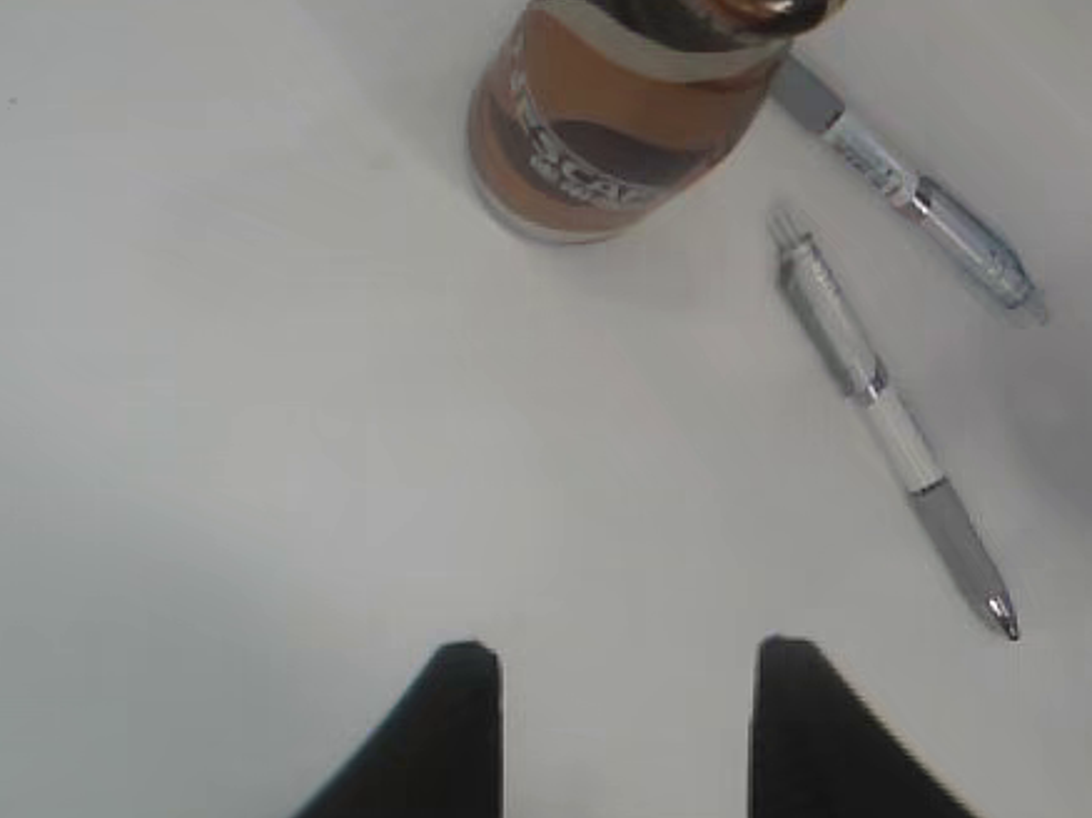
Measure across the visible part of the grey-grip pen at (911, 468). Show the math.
True size: about 14.7 cm
Opposite edges: (771, 216), (1003, 632)
Size in the image = sqrt((1003 - 771)^2 + (632 - 216)^2) = 476 px
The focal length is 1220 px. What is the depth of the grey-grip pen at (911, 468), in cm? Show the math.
Distance from the camera = focal length * true size / size in the image = 1220 * 14.7 / 476 = 37.7 cm
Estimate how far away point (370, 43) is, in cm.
33.5
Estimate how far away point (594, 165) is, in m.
0.278
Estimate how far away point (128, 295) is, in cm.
30.8
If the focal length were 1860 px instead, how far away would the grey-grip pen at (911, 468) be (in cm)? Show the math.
Distance from the camera = focal length * true size / size in the image = 1860 * 14.7 / 476 = 57.4 cm
